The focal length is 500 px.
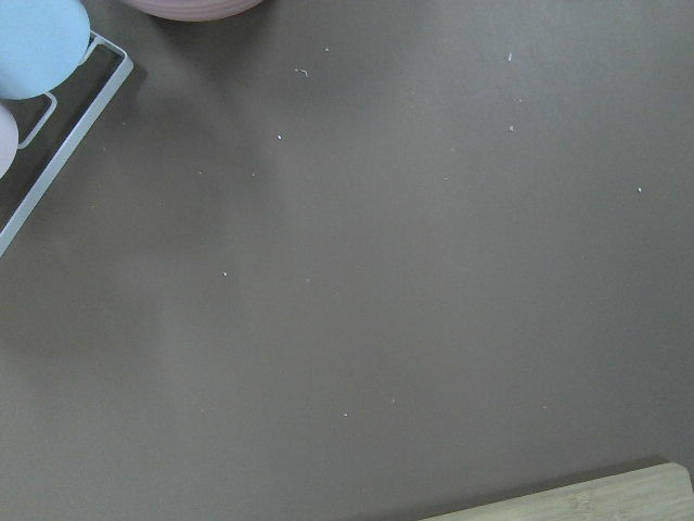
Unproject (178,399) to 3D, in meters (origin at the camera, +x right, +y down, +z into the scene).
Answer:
(-0.120, 0.097, 0.359)

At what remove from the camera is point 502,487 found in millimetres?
370

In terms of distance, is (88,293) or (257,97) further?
(257,97)

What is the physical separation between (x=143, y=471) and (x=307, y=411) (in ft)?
0.395

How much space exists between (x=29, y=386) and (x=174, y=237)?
0.144 meters

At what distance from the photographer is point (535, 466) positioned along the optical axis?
373 mm

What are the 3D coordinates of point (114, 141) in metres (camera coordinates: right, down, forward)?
(-0.173, -0.091, 0.375)

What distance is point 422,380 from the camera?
37.4 cm

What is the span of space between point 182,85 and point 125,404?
9.40 inches

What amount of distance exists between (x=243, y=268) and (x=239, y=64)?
0.519ft

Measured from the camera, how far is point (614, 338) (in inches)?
15.31

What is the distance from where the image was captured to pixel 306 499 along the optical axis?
35.8 cm

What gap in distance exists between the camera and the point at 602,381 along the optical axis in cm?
38.5

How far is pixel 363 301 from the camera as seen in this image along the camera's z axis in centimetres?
37.7

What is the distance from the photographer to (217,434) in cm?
35.9

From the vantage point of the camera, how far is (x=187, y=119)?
1.251ft

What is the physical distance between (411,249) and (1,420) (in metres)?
0.315

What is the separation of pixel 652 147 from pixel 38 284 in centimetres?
48.3

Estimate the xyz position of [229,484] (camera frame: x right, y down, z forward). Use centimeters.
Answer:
(-8.3, 15.6, 35.5)

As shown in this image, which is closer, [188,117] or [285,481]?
[285,481]

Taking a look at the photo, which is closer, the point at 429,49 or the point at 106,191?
the point at 106,191
